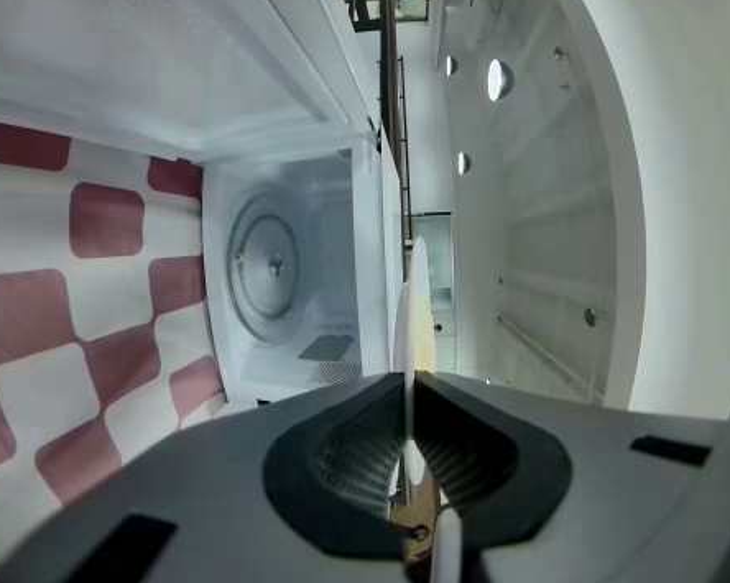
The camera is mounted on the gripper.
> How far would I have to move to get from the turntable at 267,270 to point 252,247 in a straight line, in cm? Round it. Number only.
5
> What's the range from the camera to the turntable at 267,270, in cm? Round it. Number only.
40
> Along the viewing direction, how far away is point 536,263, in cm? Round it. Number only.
423
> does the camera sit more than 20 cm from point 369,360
Yep.
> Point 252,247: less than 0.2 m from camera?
Nope.
